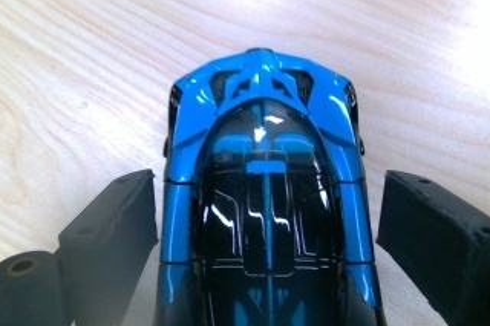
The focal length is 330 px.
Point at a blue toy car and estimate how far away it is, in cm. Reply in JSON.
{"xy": [268, 283], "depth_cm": 7.4}
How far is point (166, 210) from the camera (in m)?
0.084
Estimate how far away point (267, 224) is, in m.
0.078
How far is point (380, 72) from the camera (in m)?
0.149
